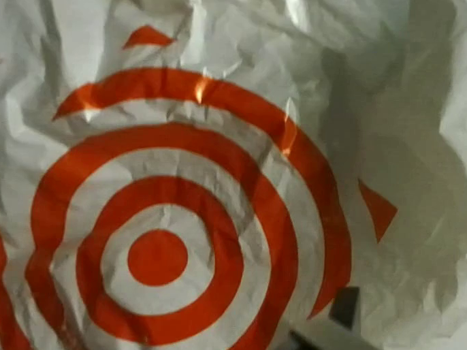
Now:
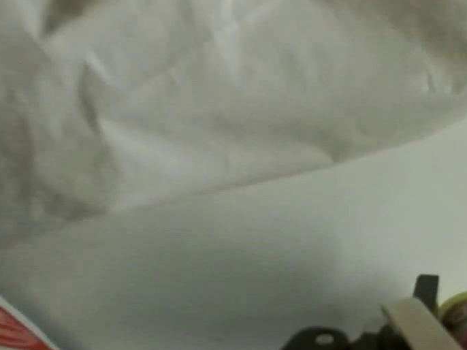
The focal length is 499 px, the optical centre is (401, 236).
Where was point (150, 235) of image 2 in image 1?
out of view
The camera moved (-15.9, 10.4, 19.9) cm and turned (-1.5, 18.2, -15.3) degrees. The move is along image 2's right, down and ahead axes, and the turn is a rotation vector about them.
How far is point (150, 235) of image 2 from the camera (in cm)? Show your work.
In image 1: out of view, so can't triangulate
Depth by eye ~ 18.5 cm
